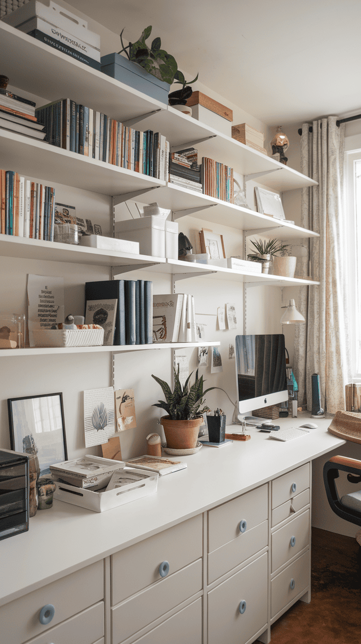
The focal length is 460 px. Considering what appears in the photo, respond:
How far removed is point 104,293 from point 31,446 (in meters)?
0.62

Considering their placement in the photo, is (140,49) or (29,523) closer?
(29,523)

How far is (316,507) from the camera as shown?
2.98 metres

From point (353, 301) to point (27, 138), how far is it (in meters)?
2.48

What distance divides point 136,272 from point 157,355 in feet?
1.38

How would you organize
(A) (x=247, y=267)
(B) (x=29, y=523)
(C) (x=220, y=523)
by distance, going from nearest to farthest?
(B) (x=29, y=523) < (C) (x=220, y=523) < (A) (x=247, y=267)

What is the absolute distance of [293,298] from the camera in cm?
335

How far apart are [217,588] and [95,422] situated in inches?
29.9

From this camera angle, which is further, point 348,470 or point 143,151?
point 348,470

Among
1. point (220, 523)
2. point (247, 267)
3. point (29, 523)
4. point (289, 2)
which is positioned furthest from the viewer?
point (247, 267)

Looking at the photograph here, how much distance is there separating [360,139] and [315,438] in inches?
79.3

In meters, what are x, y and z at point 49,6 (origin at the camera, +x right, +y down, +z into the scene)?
(-0.40, -0.97, 1.42)

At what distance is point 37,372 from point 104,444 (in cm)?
45

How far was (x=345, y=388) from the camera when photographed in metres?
2.97

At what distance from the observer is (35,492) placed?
1.38 m

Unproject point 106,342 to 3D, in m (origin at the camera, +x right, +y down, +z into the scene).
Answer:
(-0.28, 0.08, 1.73)

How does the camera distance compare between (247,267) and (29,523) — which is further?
(247,267)

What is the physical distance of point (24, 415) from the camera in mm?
1617

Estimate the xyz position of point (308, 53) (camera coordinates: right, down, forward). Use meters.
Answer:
(0.67, -1.40, 2.39)

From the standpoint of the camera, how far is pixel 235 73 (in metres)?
2.55

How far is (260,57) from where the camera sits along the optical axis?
2.40 metres

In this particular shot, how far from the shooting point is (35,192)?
141 cm

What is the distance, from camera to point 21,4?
57.7 inches
